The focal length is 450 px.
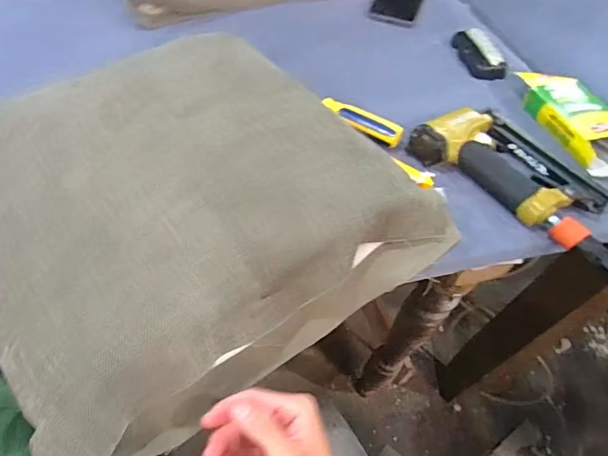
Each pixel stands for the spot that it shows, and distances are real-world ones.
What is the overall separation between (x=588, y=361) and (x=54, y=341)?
1.539 meters

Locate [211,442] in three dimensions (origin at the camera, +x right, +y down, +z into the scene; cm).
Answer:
(-7.8, 17.8, 36.1)

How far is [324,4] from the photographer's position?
2.732 feet

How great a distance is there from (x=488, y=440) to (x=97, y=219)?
119.0 cm

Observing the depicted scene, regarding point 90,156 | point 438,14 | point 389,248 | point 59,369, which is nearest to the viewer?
point 59,369

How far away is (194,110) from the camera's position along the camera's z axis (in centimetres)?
53.0

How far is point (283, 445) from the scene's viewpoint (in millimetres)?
343

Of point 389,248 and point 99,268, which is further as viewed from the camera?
point 389,248

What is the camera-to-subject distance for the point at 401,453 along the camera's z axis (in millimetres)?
1152

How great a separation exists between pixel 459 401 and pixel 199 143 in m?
1.089

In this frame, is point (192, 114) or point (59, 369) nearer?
point (59, 369)

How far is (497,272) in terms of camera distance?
70.2 cm

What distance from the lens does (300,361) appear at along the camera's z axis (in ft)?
4.223

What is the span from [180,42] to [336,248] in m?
0.381

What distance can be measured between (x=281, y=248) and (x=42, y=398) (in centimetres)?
24.4

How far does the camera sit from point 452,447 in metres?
1.201

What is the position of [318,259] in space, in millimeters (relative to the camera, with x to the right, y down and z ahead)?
(11, 31, 454)

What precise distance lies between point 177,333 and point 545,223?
439mm

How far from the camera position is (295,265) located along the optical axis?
45.1cm

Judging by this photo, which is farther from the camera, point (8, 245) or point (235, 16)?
point (235, 16)

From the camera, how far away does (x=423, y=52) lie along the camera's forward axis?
31.98 inches

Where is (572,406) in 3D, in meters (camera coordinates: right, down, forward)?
(0.754, 0.517, 1.429)

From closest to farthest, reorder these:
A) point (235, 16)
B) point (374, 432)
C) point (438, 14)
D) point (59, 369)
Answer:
point (59, 369) < point (235, 16) < point (438, 14) < point (374, 432)
